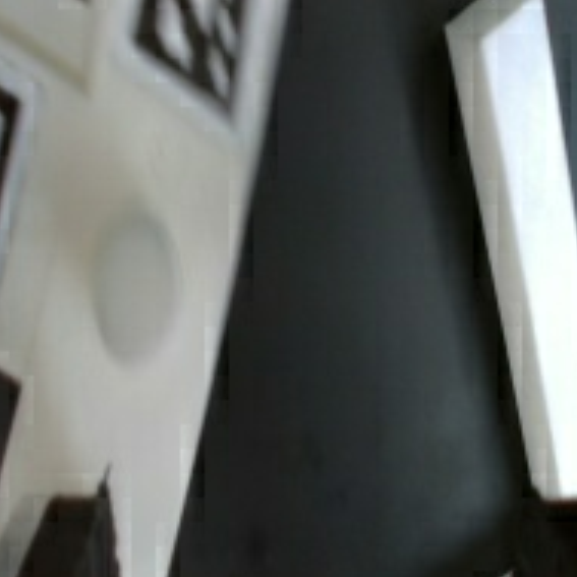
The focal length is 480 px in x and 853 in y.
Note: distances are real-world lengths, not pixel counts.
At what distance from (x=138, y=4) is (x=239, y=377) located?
0.091 metres

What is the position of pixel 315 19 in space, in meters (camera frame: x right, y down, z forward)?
(0.010, -0.056, 0.177)

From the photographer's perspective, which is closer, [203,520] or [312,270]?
[312,270]

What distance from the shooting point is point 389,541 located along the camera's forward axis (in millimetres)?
229

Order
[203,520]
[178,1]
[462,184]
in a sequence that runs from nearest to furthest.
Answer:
1. [178,1]
2. [462,184]
3. [203,520]

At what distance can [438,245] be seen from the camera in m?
0.200

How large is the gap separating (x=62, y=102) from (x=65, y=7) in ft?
0.060

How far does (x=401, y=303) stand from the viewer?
20.4cm

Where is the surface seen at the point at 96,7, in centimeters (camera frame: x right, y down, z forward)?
(-6.7, -5.5, 16.6)

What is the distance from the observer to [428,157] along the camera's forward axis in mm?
192

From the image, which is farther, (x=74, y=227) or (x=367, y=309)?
(x=367, y=309)

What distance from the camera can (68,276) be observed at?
181mm

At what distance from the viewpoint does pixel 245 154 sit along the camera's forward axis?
18.3 centimetres

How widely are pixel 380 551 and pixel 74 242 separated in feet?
0.506

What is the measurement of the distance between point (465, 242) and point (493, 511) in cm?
7.9

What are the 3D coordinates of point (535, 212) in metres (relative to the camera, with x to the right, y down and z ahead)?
(0.085, -0.015, 0.167)

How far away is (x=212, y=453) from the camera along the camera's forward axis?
0.691 feet

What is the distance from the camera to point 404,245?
7.81 inches

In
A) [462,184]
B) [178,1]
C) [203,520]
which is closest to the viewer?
[178,1]

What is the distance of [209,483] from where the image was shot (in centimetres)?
21.4

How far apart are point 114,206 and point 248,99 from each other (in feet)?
0.179

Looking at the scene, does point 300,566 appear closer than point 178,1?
No

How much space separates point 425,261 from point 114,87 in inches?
5.01
